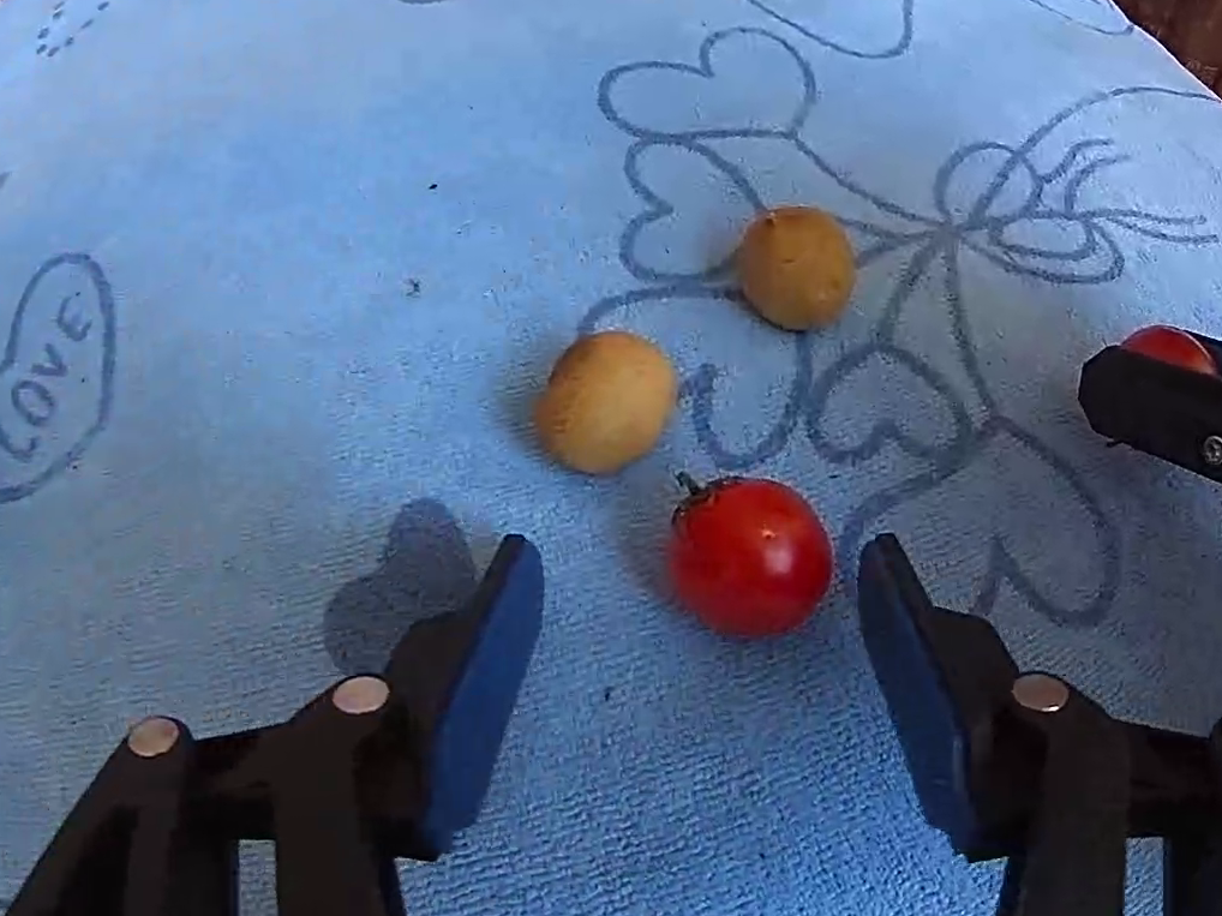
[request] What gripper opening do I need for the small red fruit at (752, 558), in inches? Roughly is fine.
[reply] I'd put it at 1 inch.
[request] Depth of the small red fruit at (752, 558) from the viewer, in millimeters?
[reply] That's 111 millimeters.
